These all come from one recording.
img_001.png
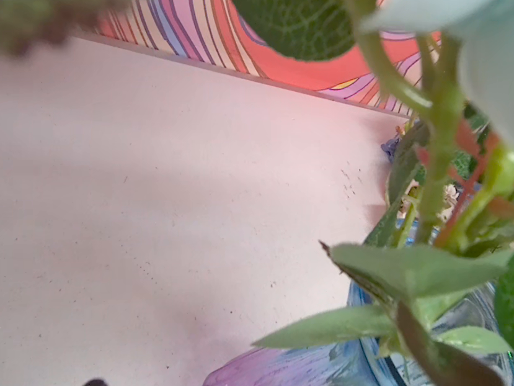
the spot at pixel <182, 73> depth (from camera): 54.7cm
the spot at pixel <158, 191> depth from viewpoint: 42.6cm
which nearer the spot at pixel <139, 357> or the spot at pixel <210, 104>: the spot at pixel <139, 357>
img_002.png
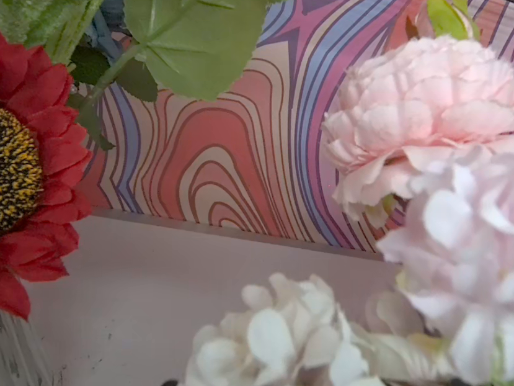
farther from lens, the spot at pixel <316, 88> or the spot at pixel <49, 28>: the spot at pixel <316, 88>
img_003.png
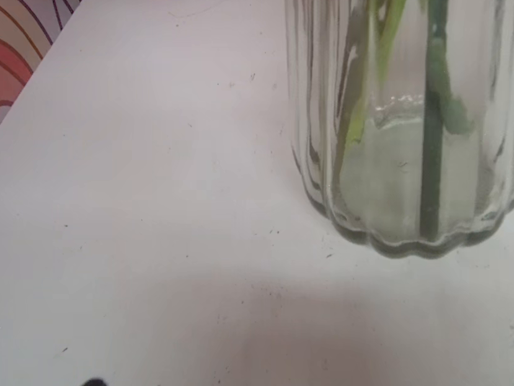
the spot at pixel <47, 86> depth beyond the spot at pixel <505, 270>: 15.7cm
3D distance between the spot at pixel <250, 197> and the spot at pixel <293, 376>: 8.4cm
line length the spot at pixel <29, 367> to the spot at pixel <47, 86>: 18.9cm
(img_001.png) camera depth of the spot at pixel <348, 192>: 57.3cm
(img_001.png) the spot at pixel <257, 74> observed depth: 65.6cm
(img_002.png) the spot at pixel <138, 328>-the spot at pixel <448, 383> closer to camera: the spot at pixel <448, 383>
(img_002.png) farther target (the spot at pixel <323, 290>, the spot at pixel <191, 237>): the spot at pixel <191, 237>
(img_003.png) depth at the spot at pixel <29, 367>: 20.2cm
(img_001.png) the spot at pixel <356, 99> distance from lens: 76.4cm
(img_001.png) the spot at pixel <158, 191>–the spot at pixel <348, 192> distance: 26.8cm
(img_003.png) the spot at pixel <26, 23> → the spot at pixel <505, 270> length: 42.7cm
